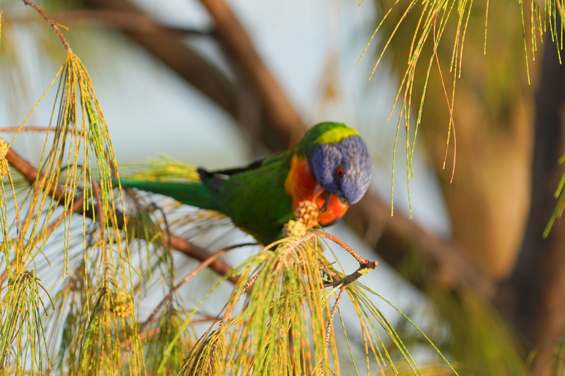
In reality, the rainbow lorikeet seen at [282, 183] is 6.5 cm wide.
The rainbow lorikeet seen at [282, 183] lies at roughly 70.4 cm from the camera.
